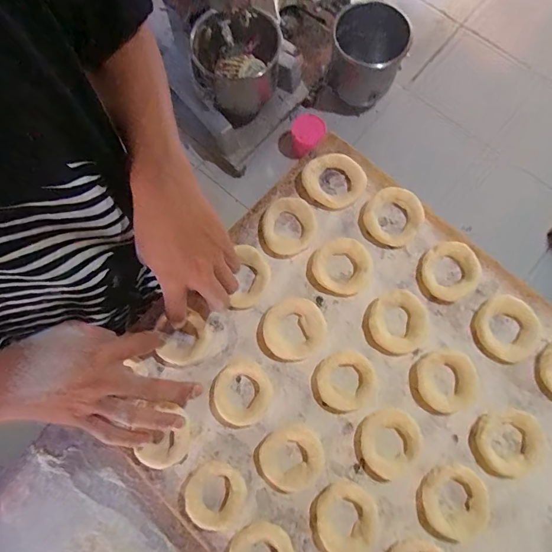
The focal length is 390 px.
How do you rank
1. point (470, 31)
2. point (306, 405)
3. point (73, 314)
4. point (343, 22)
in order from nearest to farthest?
point (73, 314) < point (306, 405) < point (343, 22) < point (470, 31)

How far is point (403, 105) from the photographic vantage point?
1.636 meters

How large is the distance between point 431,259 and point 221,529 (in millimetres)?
352

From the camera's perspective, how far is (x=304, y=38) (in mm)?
1565

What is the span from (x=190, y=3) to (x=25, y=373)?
1.136 metres

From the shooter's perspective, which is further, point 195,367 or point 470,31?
point 470,31

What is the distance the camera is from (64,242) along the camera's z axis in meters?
0.313

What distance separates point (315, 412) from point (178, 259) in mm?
211

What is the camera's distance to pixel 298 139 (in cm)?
147.3

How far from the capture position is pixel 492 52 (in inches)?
66.07

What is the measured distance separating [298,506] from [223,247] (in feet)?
0.876

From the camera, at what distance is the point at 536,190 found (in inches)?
60.18

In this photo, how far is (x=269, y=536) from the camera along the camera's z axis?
14.69 inches

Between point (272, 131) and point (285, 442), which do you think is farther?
point (272, 131)

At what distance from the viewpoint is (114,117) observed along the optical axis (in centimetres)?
34.8

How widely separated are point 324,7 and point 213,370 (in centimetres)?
161.9

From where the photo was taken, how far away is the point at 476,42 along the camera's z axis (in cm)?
169.4

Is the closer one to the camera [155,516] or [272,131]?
[155,516]

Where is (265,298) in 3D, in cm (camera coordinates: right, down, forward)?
(-1.2, 2.6, 43.6)

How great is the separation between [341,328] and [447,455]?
163mm

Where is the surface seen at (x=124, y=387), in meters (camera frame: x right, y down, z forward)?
(-0.136, 0.100, 0.349)

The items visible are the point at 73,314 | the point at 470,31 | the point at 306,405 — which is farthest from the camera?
the point at 470,31

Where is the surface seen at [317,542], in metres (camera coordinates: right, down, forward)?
(0.040, 0.258, 0.377)
